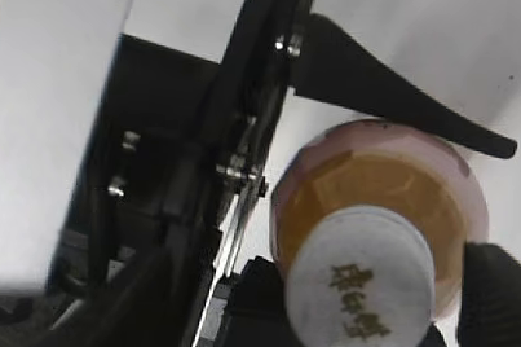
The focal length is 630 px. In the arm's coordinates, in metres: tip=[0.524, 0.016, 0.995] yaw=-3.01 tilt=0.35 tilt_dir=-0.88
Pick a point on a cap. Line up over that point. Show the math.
Cap: pixel (357, 286)
Spot straight below the gripper: (321, 288)
Gap right in the picture ~ 0.007 m
Gap up in the picture ~ 0.001 m
Picture right, in the arm's axes = (cos(yaw), sin(yaw)) = (cos(-3.01), sin(-3.01)) = (-0.991, -0.131)
Picture up, in the arm's axes = (-sin(yaw), cos(yaw)) = (0.131, -0.991)
Move = gap right * picture right + gap up * picture up = 0.007 * (-0.991, -0.131) + 0.001 * (0.131, -0.991) = (-0.007, -0.002) m
Target = tip + move = (0.524, 0.016) + (-0.007, -0.002) = (0.517, 0.014) m
Distance to move = sqrt((-0.007)**2 + (-0.002)**2) = 0.007 m
Lined up already (within 0.02 m)? 0.007 < 0.02, so yes
